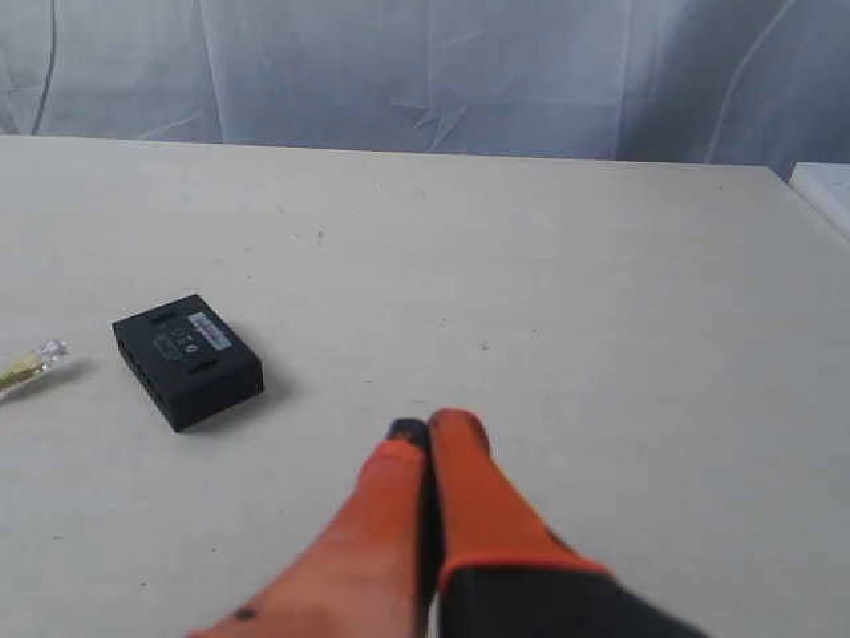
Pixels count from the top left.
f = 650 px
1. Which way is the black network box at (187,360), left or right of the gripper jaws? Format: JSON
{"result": "left"}
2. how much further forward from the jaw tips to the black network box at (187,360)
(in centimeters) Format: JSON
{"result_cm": 22.9}
